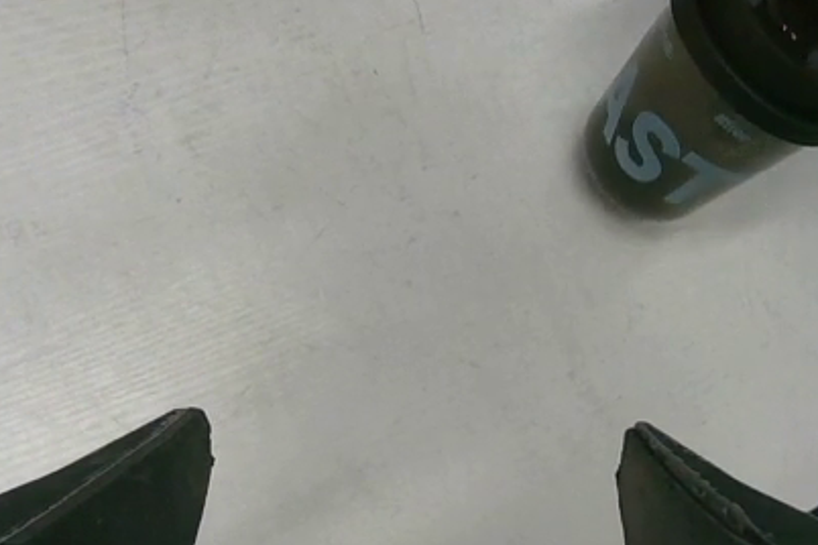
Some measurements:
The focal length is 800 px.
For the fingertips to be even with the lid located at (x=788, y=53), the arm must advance 170 millimeters.
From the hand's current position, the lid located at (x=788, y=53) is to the right.
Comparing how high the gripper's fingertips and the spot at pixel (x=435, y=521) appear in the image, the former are higher.
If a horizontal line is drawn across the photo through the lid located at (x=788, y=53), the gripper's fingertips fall below it.
